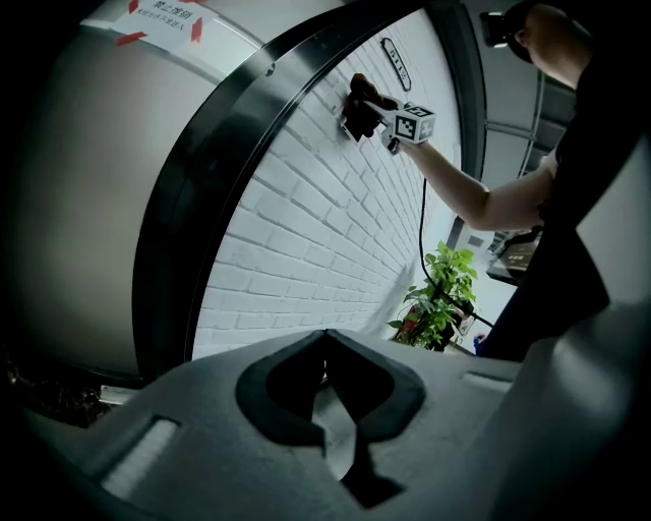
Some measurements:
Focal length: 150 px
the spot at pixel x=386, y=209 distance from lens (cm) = 64
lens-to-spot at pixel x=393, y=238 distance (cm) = 81
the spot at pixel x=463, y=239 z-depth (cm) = 270
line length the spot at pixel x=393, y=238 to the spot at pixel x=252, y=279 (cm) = 73
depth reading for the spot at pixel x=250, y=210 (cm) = 29
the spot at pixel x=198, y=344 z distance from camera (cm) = 31
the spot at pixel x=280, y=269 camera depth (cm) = 40
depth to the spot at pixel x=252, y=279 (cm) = 36
